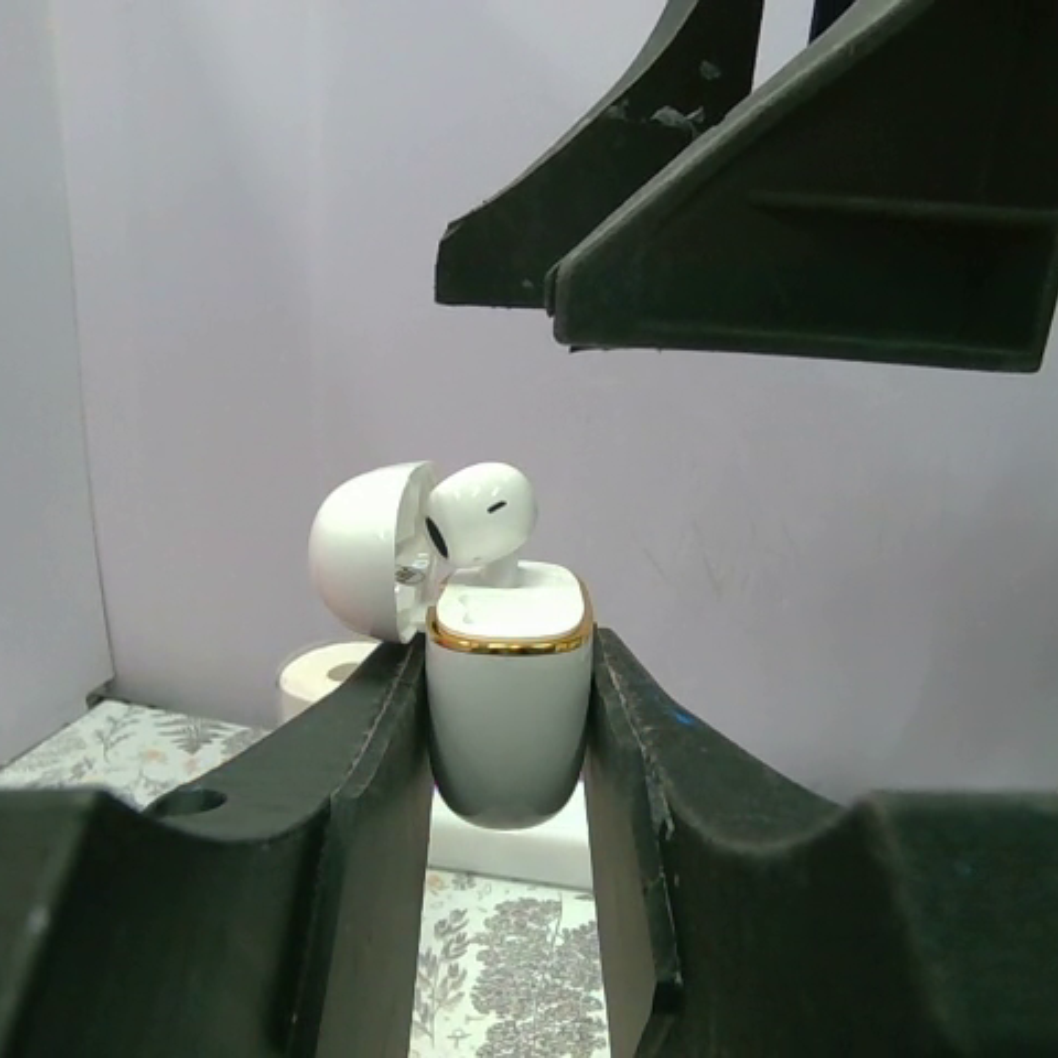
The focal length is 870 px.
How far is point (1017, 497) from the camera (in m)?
0.64
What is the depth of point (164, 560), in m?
0.84
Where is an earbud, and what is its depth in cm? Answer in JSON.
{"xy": [479, 523], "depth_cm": 12.7}
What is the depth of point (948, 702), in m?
0.69
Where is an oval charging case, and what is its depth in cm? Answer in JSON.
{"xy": [508, 666], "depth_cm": 10.8}
